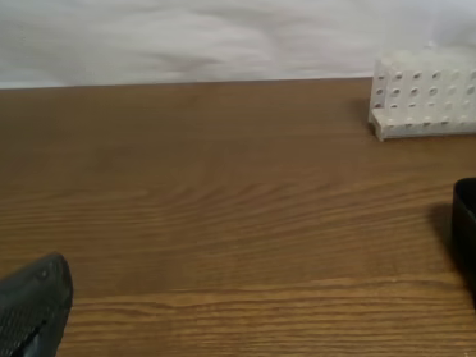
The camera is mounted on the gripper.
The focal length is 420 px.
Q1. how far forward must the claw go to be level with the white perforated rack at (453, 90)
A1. 36.8 centimeters.

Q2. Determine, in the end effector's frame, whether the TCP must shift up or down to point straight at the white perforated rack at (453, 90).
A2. Down.

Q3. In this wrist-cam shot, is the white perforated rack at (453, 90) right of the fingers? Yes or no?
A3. Yes.

